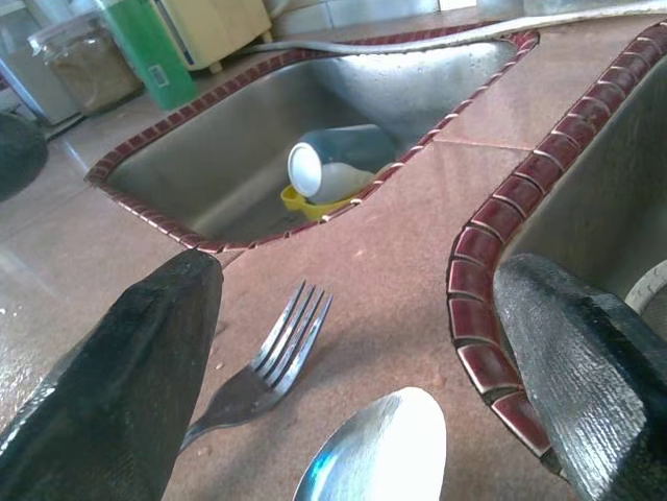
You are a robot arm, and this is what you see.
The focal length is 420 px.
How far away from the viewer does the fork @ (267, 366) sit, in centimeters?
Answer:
15.7 cm or so.
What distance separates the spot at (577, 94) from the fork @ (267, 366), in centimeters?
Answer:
Around 22.4 cm.
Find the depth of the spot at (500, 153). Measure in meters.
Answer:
Maybe 0.218 m.
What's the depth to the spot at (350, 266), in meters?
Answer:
Maybe 0.189 m.
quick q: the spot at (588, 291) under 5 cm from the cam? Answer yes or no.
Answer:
No.
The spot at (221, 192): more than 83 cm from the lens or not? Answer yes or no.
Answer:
No.
